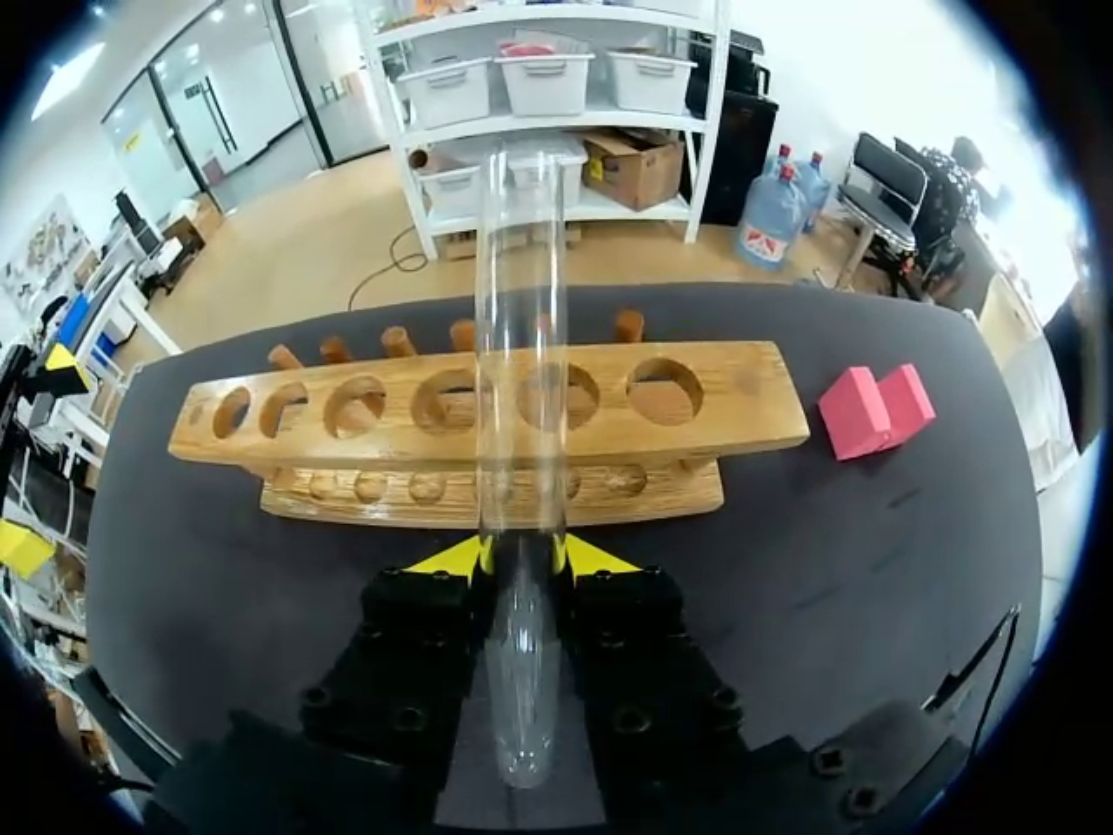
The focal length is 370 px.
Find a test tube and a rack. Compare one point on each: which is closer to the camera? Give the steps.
Test tube: at (519, 265), depth ≈ 8.9 cm
Rack: at (588, 204), depth ≈ 130.4 cm
Comparison: 8.9 < 130.4
Answer: test tube
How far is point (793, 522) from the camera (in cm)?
14.9
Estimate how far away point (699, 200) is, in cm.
123.9
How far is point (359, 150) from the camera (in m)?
2.40
